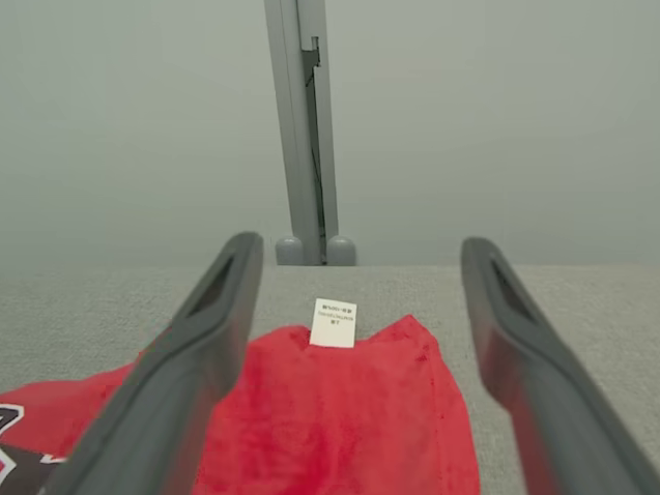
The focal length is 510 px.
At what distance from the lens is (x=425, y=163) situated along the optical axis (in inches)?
24.29

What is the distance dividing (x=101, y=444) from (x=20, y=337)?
31.7 cm

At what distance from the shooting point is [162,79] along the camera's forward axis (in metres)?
0.612

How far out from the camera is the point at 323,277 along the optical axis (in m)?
0.387

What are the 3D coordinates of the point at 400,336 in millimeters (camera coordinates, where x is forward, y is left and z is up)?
(287, -40, -50)

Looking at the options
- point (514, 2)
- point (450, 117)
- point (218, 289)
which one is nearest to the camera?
point (218, 289)

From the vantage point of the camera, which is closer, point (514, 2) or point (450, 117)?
point (514, 2)

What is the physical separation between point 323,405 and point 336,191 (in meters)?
0.438

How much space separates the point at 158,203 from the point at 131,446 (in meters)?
0.672

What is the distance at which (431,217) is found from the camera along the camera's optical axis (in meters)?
0.652

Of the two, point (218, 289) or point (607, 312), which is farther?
point (607, 312)

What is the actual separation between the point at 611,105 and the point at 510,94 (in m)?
0.117

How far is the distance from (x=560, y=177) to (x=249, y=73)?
0.396 meters

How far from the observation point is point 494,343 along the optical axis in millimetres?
82

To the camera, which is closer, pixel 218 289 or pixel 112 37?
pixel 218 289

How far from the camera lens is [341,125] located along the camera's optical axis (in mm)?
611

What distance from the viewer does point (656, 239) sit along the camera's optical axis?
619 mm

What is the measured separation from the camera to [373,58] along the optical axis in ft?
1.851

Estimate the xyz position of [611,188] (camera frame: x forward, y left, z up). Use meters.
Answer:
(0.595, -0.346, 0.072)

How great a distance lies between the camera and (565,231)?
0.633m

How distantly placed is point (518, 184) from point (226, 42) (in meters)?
0.388

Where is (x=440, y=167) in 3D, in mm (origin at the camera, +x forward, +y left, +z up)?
(617, -137, 100)

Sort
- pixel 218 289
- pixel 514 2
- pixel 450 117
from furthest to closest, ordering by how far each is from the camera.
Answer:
pixel 450 117 > pixel 514 2 > pixel 218 289
